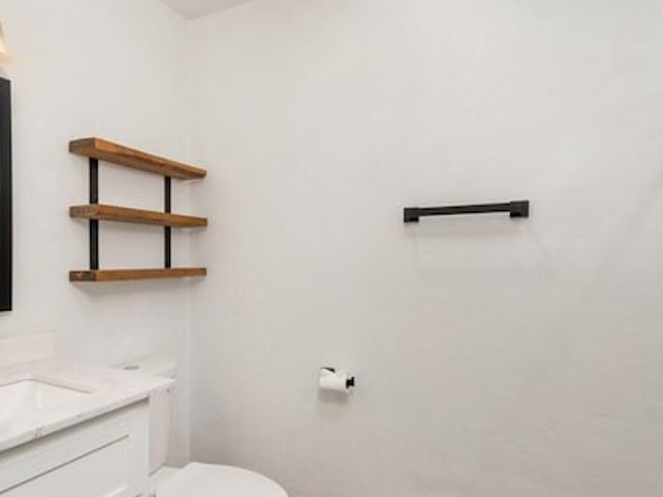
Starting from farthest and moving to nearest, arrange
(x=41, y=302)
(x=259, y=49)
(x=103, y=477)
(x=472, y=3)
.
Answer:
(x=259, y=49), (x=472, y=3), (x=41, y=302), (x=103, y=477)

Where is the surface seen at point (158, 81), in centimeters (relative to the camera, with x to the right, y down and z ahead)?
(-78, -74, 197)

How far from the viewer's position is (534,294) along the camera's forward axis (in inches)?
62.4

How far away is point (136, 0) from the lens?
6.06 ft

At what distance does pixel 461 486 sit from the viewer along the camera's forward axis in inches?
65.0

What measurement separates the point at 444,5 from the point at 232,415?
6.12ft

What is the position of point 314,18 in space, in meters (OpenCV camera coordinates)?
(-0.08, -0.95, 1.90)

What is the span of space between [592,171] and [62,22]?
1844 mm

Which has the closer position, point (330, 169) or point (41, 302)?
point (41, 302)

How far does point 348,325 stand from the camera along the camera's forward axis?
182cm

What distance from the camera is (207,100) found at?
6.86ft

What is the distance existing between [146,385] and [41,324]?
54 centimetres

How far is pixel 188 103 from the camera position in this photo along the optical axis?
213 centimetres

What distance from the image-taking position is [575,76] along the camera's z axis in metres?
1.55

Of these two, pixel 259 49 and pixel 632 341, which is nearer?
pixel 632 341

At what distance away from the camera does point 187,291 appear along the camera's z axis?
82.5 inches

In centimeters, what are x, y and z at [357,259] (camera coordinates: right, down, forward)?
(9, 5, 180)

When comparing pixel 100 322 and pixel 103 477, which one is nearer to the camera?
pixel 103 477

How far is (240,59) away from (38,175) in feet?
3.36

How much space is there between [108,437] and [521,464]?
1.32 meters

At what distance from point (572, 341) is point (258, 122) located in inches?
57.2

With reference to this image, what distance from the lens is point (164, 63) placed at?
6.59 ft

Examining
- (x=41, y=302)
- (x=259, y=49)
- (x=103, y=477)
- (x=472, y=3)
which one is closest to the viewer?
(x=103, y=477)
